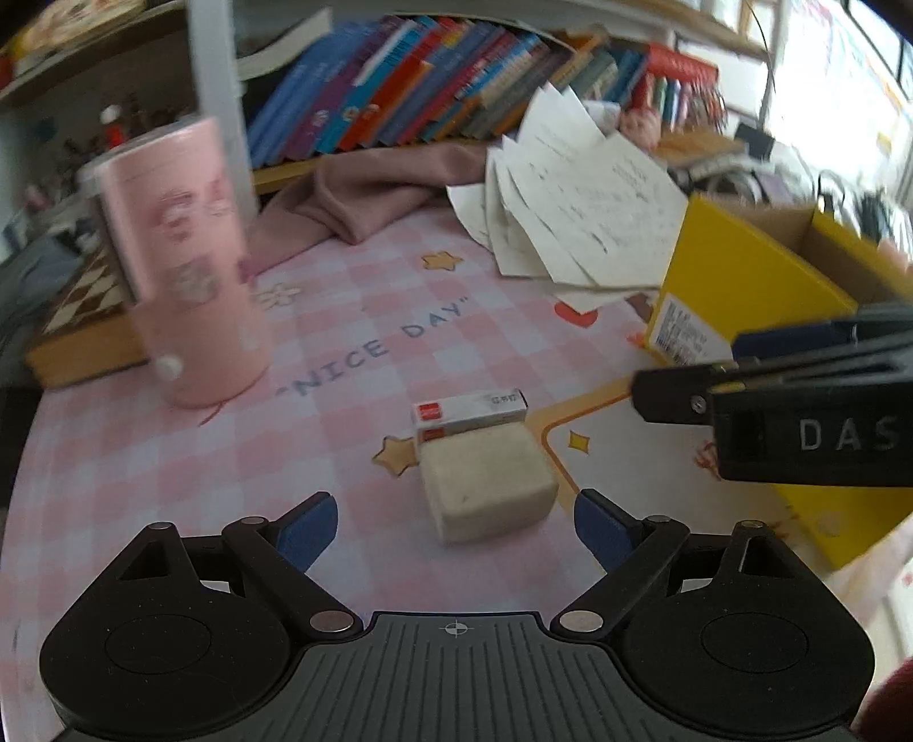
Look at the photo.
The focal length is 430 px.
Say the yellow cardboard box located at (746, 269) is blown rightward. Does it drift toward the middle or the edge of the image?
The edge.

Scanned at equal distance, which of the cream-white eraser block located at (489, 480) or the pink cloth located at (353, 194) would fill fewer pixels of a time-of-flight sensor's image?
The cream-white eraser block.

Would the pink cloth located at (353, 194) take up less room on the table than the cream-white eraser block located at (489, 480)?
No.

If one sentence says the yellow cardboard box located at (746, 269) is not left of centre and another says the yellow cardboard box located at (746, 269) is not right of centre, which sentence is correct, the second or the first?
The first.

